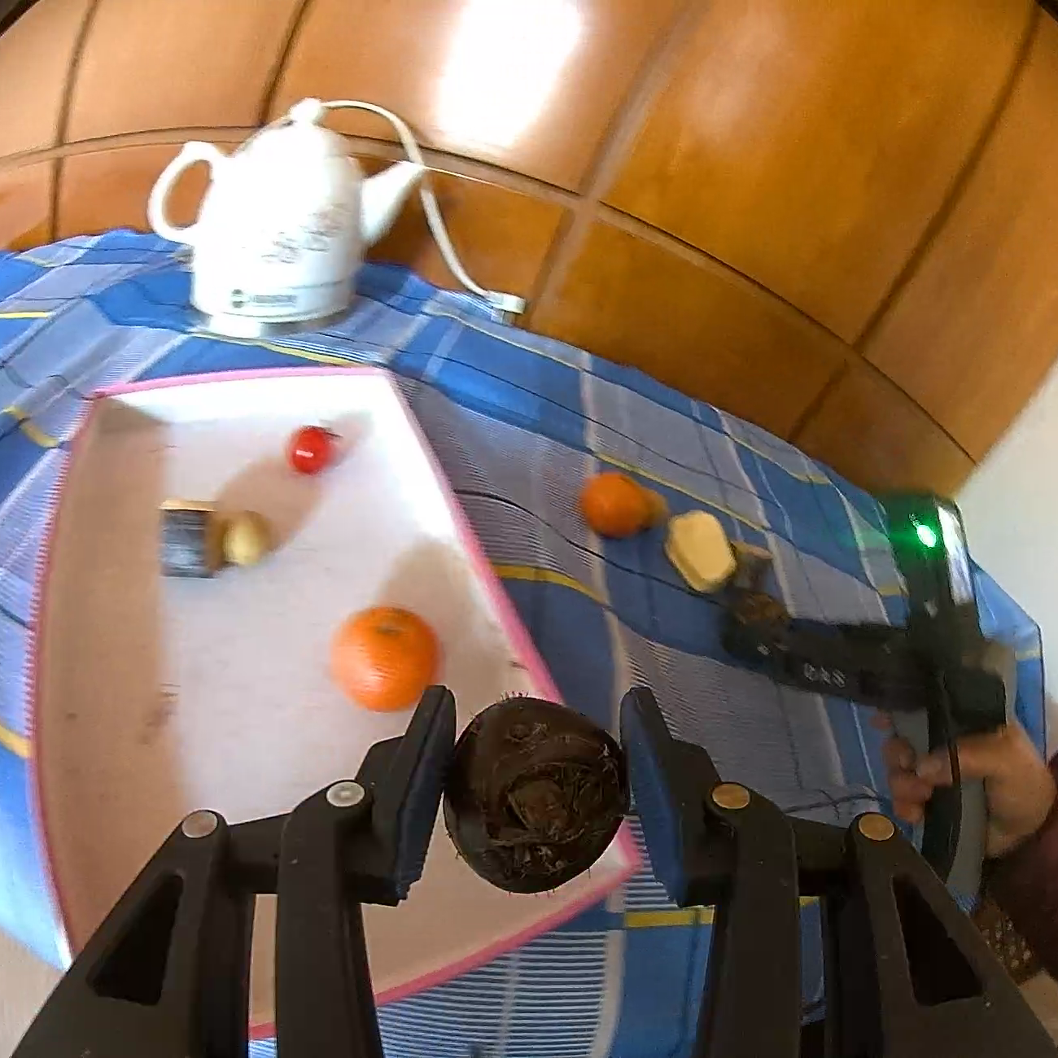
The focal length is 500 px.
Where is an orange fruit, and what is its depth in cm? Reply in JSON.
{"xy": [383, 652], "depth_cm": 15.8}
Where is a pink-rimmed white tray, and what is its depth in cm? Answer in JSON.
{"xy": [175, 699], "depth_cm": 14.5}
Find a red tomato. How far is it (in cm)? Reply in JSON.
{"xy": [311, 449], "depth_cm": 23.0}
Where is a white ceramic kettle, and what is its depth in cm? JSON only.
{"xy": [288, 218], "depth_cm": 26.2}
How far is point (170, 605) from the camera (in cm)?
16.6
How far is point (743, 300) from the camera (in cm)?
48.2
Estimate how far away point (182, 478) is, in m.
0.207
